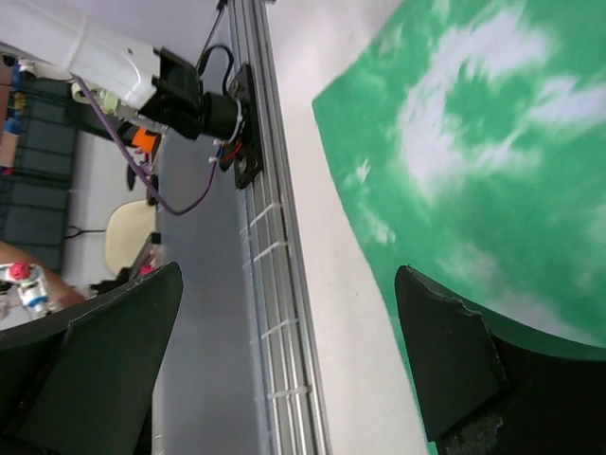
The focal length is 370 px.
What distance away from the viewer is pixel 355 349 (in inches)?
12.37

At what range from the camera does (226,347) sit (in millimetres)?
536

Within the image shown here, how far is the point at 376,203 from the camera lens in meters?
0.252

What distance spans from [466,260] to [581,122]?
3.25 inches

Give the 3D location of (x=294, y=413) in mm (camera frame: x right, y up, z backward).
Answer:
(-9, -185, -379)

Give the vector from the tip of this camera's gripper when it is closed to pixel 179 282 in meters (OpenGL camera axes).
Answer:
(-0.044, -0.003, -0.002)

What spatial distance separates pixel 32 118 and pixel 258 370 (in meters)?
2.792

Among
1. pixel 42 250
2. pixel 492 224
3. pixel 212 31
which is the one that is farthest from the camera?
pixel 42 250

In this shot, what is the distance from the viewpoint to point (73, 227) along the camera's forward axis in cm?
230.8

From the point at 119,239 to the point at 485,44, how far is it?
1591mm

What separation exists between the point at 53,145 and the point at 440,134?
2846mm

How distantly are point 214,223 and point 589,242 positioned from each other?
0.550 metres

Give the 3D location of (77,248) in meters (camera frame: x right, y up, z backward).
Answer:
(-1.398, -0.097, -2.272)

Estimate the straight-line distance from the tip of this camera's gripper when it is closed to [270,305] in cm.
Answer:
30.6

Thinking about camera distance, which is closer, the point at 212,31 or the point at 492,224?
the point at 492,224

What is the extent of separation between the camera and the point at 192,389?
0.635 metres

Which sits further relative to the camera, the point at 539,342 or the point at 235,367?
the point at 235,367

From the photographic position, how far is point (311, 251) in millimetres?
384

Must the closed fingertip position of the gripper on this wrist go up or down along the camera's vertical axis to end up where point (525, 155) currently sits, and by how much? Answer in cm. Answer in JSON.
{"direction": "up", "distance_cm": 5.5}

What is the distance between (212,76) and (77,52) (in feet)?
1.202

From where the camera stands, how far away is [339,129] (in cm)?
30.0

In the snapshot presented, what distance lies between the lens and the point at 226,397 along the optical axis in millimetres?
517

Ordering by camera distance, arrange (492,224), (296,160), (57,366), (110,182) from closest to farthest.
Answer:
1. (57,366)
2. (492,224)
3. (296,160)
4. (110,182)

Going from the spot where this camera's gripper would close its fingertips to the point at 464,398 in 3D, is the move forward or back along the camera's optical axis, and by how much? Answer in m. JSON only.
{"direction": "back", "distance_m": 0.060}

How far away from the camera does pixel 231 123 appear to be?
0.529m

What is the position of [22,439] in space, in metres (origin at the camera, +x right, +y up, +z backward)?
(-0.053, -0.039, -0.069)

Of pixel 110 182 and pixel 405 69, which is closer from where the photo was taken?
pixel 405 69
